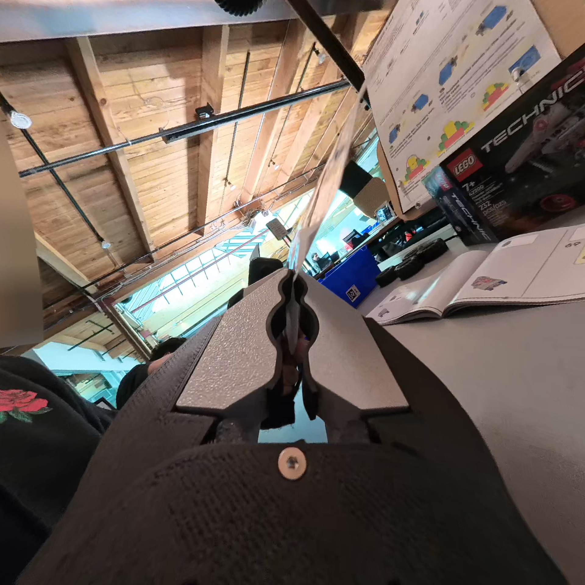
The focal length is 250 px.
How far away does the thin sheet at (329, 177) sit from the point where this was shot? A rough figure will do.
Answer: 11 centimetres
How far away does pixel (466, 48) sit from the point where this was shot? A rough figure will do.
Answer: 40 centimetres
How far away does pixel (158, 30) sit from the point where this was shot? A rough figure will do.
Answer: 223 centimetres
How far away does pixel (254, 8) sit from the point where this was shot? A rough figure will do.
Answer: 103 centimetres
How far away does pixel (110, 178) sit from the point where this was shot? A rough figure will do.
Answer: 315 centimetres
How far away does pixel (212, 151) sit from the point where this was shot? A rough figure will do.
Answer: 357 centimetres
